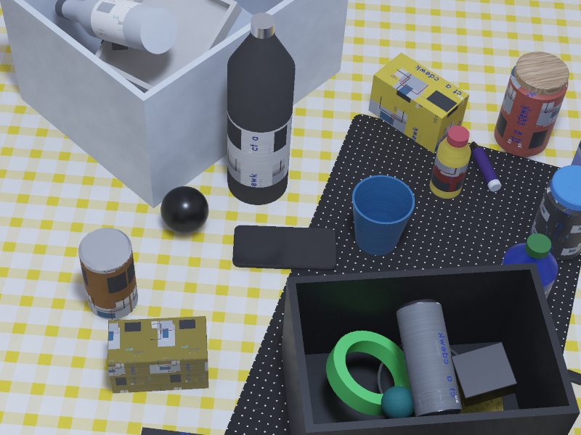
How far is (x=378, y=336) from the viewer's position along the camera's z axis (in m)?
1.309

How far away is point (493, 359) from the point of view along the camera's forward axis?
3.941ft

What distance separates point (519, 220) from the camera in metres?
1.532

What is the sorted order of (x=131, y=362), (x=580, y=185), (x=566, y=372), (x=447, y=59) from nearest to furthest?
1. (x=566, y=372)
2. (x=131, y=362)
3. (x=580, y=185)
4. (x=447, y=59)

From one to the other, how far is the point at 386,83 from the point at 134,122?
1.312ft

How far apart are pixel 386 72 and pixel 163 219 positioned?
40.7cm

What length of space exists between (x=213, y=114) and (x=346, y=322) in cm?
36.7

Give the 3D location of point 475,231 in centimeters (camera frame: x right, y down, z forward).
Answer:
(26.3, 2.0, 151.5)

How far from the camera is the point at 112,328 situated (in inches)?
51.38

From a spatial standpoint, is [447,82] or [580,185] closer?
[580,185]

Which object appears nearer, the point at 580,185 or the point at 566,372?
the point at 566,372

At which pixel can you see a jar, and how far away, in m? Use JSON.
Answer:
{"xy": [531, 104], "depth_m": 1.512}

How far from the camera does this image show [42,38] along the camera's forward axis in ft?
4.756

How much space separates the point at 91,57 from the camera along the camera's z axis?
1.385 meters

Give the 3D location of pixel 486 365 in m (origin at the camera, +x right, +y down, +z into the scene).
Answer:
(0.221, 0.167, 1.199)

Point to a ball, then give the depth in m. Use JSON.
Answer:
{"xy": [184, 209], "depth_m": 1.441}

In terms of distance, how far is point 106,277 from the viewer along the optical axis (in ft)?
4.318

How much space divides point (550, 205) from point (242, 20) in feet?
2.056

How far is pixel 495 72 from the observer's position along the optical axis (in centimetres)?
171.7
